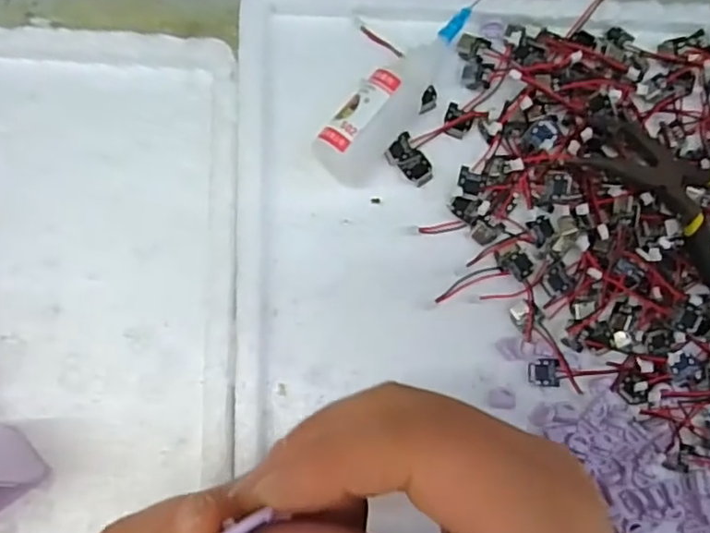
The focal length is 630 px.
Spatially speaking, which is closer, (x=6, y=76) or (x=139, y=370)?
(x=139, y=370)

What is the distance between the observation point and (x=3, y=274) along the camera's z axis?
284mm

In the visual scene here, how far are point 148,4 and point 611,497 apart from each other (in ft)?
1.01

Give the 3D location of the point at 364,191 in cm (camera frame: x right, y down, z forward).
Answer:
(0.5, -3.1, 28.8)

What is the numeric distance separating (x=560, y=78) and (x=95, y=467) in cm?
25.8

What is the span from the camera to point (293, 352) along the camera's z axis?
0.27 m

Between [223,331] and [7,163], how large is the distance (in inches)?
4.59

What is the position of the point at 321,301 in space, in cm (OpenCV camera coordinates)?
(-1.4, 1.7, 27.8)

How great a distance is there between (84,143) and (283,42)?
96mm

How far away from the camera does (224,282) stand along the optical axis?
0.27 meters

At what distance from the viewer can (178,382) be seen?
0.876ft

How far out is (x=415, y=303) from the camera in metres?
0.28

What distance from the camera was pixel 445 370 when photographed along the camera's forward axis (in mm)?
269

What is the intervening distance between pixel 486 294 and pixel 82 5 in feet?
0.74

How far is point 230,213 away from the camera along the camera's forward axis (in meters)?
0.28

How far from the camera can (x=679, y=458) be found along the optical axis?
25.7 cm

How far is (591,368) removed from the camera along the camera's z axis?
26.8 centimetres

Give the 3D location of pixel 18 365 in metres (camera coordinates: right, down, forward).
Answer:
(-0.139, 0.043, 0.275)

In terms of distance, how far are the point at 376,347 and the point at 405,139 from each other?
92 millimetres
